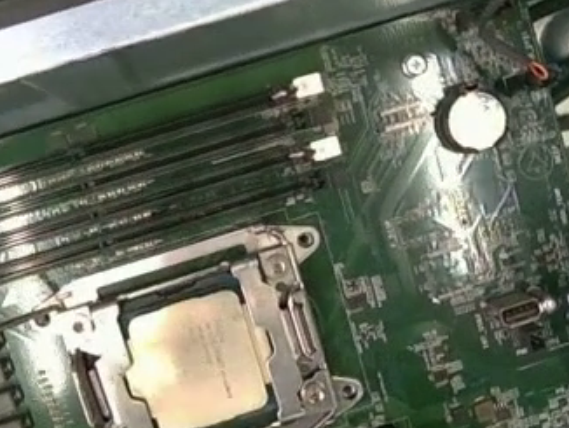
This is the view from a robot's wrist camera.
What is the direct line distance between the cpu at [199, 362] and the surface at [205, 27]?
Best guess: 16.4 centimeters.

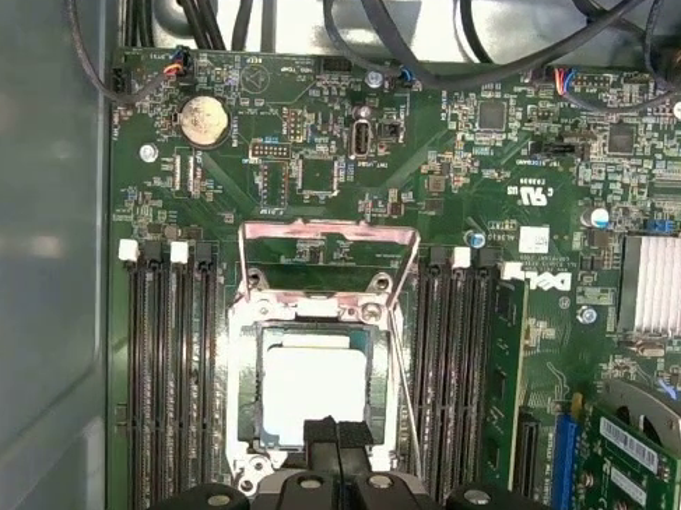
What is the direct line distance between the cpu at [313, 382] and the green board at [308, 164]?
Best guess: 9.4 centimeters.

